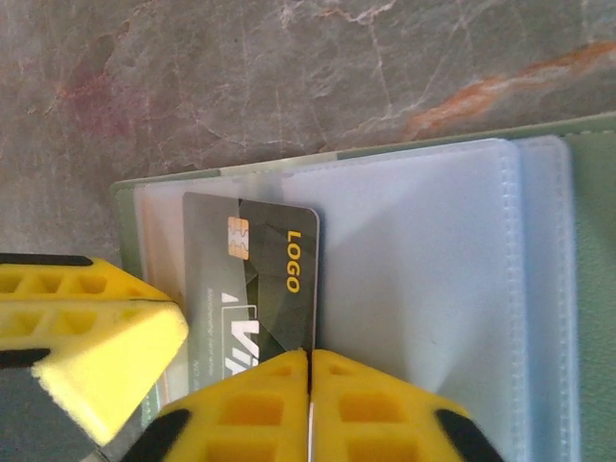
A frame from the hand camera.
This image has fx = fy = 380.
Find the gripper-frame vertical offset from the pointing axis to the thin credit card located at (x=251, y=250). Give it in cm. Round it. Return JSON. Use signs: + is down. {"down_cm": -2}
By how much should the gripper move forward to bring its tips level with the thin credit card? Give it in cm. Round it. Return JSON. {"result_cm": 2}
